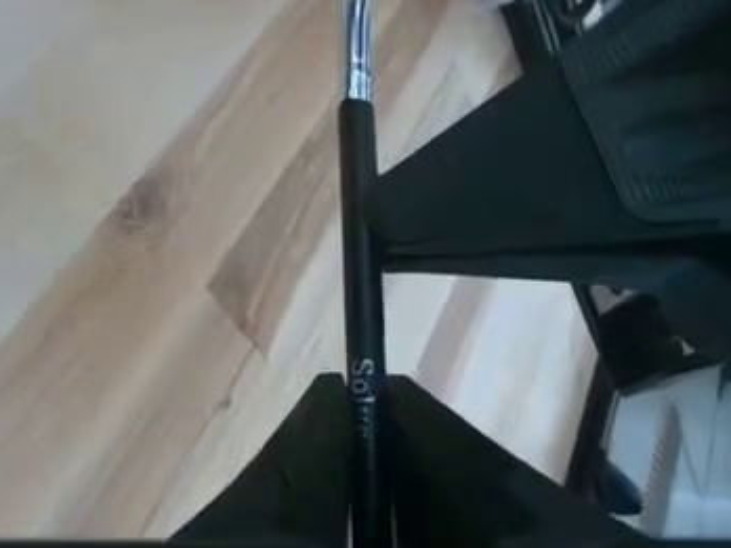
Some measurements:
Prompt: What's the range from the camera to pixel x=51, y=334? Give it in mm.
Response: It's about 182 mm away.

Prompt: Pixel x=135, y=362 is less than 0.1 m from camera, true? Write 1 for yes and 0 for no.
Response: 0

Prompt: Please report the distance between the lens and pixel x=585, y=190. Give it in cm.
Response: 10.3 cm, roughly.

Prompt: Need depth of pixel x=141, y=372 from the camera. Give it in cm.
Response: It's about 20.7 cm away.

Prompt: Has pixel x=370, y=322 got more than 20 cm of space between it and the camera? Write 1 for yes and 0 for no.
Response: 0

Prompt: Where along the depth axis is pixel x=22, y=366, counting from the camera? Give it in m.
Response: That's 0.174 m.

